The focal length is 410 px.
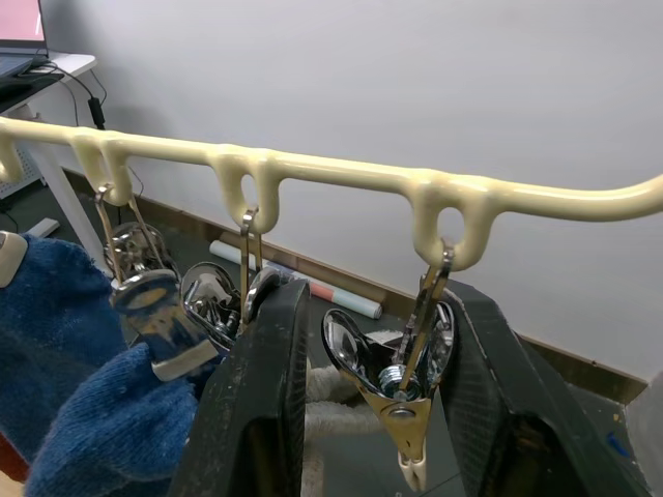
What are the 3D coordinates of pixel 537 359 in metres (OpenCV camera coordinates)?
(0.034, 0.019, 0.068)

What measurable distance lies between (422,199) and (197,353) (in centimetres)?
7.3

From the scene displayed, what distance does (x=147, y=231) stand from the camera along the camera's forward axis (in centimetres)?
11.4

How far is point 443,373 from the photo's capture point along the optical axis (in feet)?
0.266

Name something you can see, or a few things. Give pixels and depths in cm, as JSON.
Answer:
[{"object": "metal clip", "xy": [399, 384], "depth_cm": 8.8}]

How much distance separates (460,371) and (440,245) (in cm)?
2.4

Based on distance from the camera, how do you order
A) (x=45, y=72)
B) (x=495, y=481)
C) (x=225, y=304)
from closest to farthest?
(x=495, y=481), (x=225, y=304), (x=45, y=72)

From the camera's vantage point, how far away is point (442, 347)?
3.20 inches

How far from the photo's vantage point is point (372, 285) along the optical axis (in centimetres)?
105.5

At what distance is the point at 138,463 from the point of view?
0.103 m

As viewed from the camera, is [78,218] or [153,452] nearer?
[153,452]

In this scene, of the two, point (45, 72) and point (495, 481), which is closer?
point (495, 481)

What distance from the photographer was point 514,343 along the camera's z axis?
7.0 centimetres

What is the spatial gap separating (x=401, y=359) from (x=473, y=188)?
4.0 centimetres

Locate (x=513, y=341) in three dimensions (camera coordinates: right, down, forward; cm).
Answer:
(3.1, 1.7, 7.0)

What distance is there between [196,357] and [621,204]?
0.338 feet

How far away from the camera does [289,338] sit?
0.235 ft

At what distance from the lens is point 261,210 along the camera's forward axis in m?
0.092
